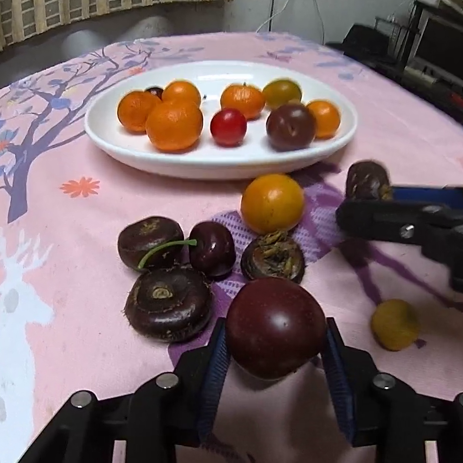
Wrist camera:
How far should the jaws open to grab the dark cherry at (274, 322)?
Answer: 3.9 cm.
camera to the smaller orange at (243, 97) distance pls
Answer: 23.7 cm.
Is the white plate nearer the camera than the large orange at (174, 123), or is it the reverse?
Answer: The white plate.
